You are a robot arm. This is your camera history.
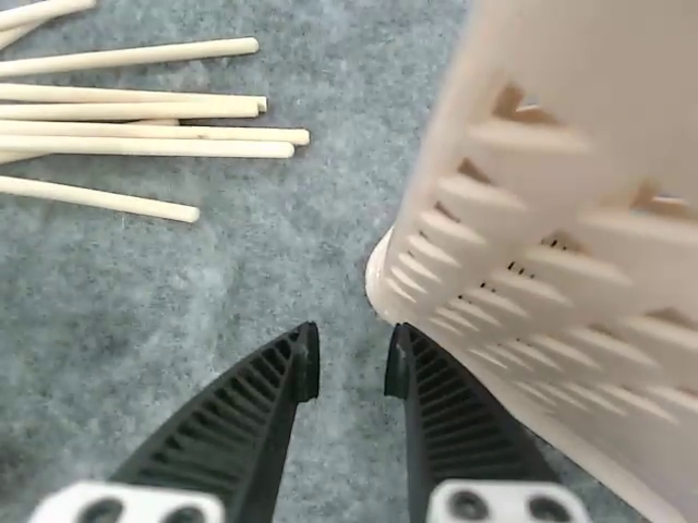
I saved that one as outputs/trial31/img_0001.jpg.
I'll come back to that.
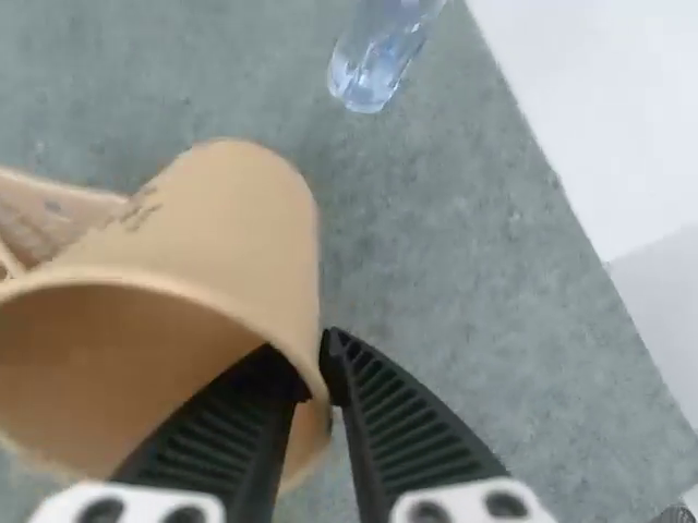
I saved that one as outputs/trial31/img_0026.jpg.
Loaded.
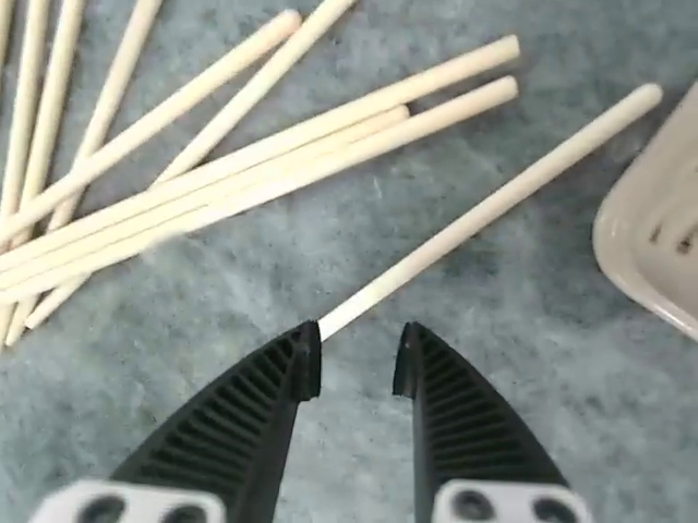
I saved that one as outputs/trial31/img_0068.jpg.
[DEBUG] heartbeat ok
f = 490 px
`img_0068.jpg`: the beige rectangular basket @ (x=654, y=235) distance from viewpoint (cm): 12.8
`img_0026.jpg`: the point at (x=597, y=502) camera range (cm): 38.5
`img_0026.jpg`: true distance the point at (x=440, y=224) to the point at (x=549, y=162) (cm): 14.9
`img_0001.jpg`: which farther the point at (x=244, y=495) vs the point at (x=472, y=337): point at (x=472, y=337)
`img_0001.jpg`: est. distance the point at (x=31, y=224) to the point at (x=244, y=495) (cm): 14.6
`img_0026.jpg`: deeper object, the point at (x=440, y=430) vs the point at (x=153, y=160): point at (x=153, y=160)
